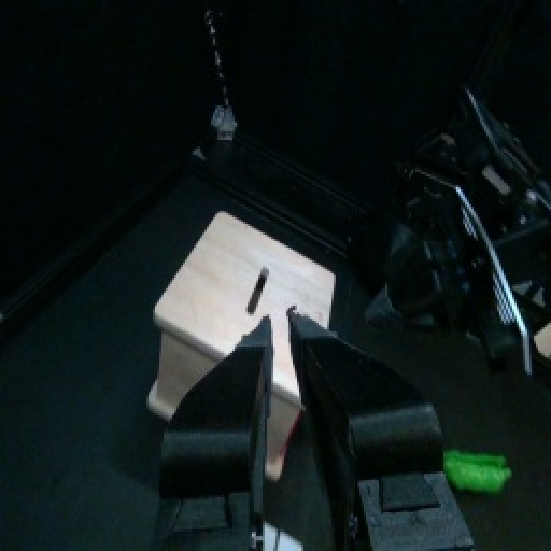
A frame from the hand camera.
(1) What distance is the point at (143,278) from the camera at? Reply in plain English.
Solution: Depth: 0.457 m.
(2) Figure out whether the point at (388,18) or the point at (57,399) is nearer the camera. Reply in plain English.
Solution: The point at (57,399) is nearer the lens.
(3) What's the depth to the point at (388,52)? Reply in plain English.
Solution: I'd estimate 0.658 m.
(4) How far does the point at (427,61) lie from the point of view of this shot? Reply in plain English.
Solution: Close to 0.647 m.
